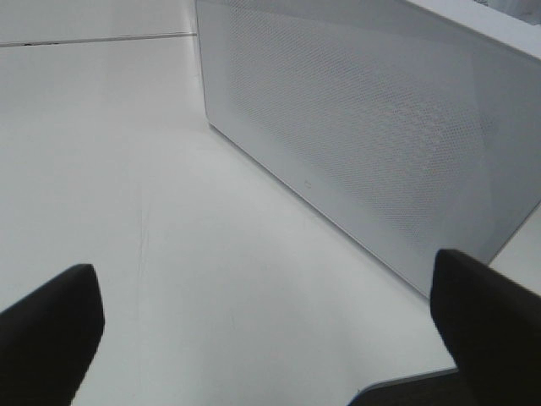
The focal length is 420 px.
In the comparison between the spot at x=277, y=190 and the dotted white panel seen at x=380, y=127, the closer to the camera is the dotted white panel seen at x=380, y=127.
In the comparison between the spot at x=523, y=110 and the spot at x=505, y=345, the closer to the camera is the spot at x=505, y=345.
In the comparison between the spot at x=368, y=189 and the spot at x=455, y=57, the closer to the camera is the spot at x=455, y=57.
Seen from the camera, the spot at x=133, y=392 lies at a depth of 33.8 cm.
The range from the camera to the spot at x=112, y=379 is 34.4 cm.
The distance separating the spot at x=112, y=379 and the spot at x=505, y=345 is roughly 33.5 cm.
